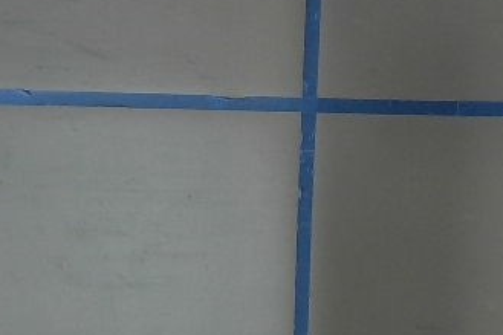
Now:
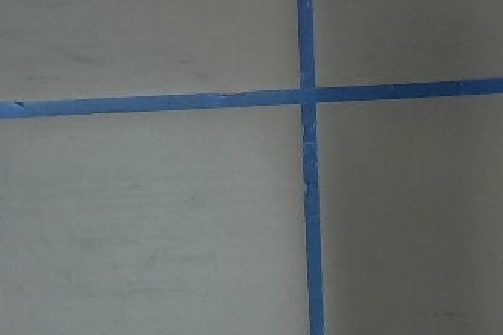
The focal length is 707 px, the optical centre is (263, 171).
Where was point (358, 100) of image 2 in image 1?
[356, 112]
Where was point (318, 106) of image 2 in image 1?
[318, 116]
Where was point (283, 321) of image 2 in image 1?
[268, 324]
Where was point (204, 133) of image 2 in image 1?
[204, 134]
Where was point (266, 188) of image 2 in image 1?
[261, 192]
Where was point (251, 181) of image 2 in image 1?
[247, 184]
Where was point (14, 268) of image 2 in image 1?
[7, 253]
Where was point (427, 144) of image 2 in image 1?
[420, 160]
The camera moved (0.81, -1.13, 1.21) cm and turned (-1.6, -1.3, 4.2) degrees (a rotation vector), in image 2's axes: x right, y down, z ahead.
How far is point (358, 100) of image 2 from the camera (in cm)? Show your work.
Same point in image 1: (356, 112)
Lens distortion: small
Corrected for the turn = (356, 112) rotated by (1.6, 1.3, -4.2) degrees = (367, 85)
Shift in y = 85 - 100 = -15 px
Pixels from centre = 85 - 171 = -86 px
Depth = (focal length · move down - pixels from centre · move ahead) / shift = (707 · (-1.13) - (-86) · 1.21) / (-15) = (-798.91 - (-104.06)) / (-15) = -694.85 / (-15) = 46.3 cm
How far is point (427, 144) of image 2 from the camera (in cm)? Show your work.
Same point in image 1: (420, 160)
Lens distortion: small
Corrected for the turn = (420, 160) rotated by (1.6, 1.3, -4.2) degrees = (435, 128)
Shift in y = 128 - 144 = -16 px
Pixels from centre = 128 - 171 = -43 px
Depth = (focal length · move down - pixels from centre · move ahead) / shift = (707 · (-1.13) - (-43) · 1.21) / (-16) = (-798.91 - (-52.03)) / (-16) = -746.88 / (-16) = 46.7 cm
